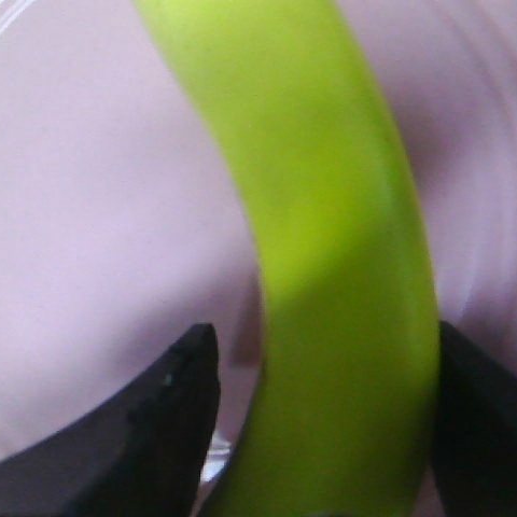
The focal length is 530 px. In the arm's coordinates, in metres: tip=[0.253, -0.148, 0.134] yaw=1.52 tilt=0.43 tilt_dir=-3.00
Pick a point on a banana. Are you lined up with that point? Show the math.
Banana: at (329, 270)
Where the gripper would land: (316, 388)
Error right in the image ~ 0.003 m
Error up in the image ~ 0.026 m
Image right, in the arm's axes = (cos(yaw), sin(yaw)) = (cos(1.52), sin(1.52)) = (0.051, 0.999)
Image up, in the arm's axes = (-sin(yaw), cos(yaw)) = (-0.999, 0.051)
Move = error right * image right + error up * image up = 0.003 * (0.051, 0.999) + 0.026 * (-0.999, 0.051) = (-0.026, 0.004) m
Target = tip + move = (0.253, -0.148) + (-0.026, 0.004) = (0.227, -0.144) m
Length of the move = sqrt((-0.026)**2 + 0.004**2) = 0.026 m
Lined up (within 0.02 m)? 0.026 >= 0.02, so no
